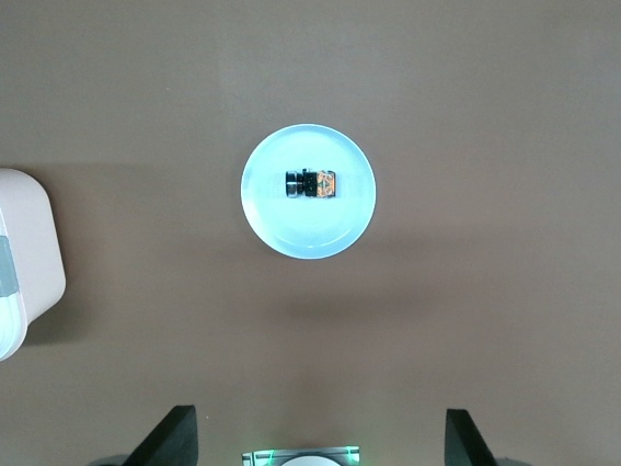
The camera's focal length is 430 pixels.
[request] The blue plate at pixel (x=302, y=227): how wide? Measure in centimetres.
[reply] 18.4 centimetres
